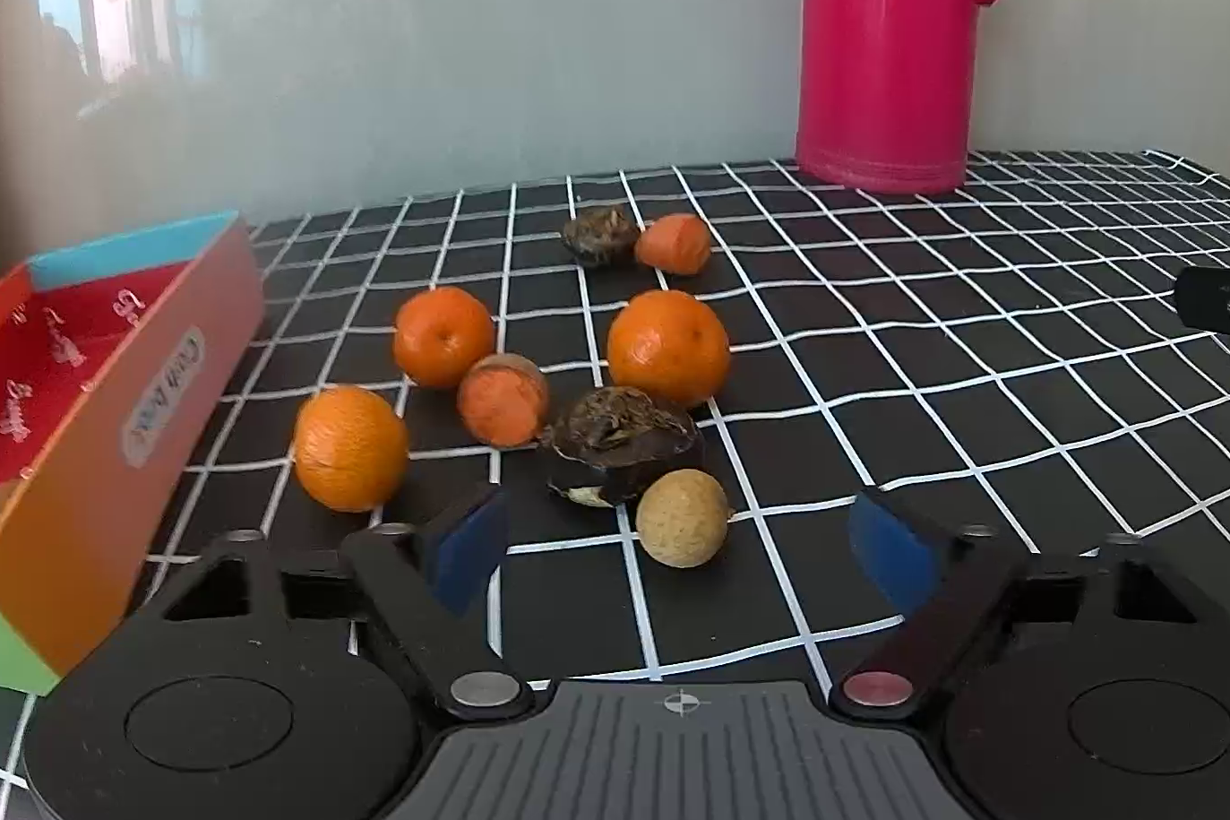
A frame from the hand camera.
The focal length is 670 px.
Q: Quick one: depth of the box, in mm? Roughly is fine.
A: 166 mm
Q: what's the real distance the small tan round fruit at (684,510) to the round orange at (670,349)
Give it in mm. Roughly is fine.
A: 68 mm
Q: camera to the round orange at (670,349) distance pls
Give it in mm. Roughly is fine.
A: 223 mm
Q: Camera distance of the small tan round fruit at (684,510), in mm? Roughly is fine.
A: 170 mm
